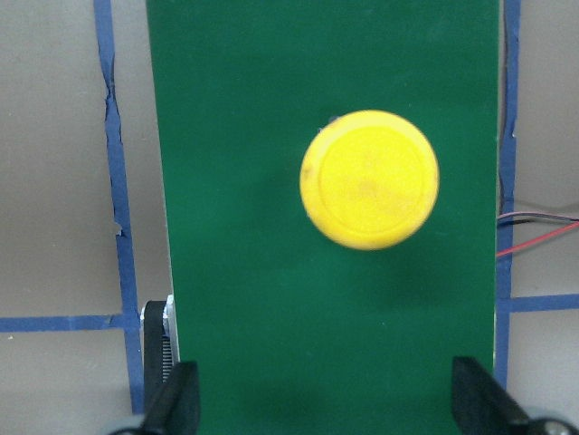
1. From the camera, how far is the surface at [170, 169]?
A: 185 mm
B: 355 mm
A
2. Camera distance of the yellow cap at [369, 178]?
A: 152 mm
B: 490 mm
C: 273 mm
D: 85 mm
A
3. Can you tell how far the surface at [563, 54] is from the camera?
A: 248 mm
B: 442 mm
A
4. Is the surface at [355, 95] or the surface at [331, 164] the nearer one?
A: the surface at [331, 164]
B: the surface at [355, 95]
A
